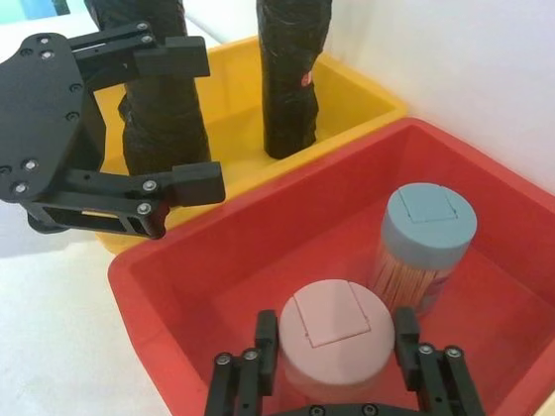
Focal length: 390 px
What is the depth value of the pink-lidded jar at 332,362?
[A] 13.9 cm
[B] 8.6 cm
[A]

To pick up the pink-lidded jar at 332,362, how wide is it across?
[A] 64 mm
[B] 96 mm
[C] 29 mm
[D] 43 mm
[D]

